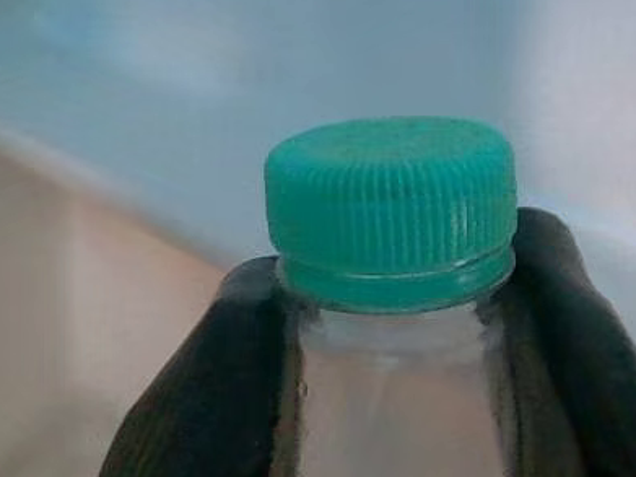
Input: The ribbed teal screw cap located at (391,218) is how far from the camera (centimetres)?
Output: Roughly 6.9 cm
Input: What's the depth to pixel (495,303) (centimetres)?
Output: Roughly 7.9 cm
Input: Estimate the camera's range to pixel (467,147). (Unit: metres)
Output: Roughly 0.073 m
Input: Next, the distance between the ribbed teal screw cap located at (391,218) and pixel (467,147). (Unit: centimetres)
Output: Roughly 1.3 cm
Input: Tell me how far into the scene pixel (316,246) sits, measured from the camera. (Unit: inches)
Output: Roughly 2.9 in
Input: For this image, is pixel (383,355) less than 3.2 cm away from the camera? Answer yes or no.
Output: No
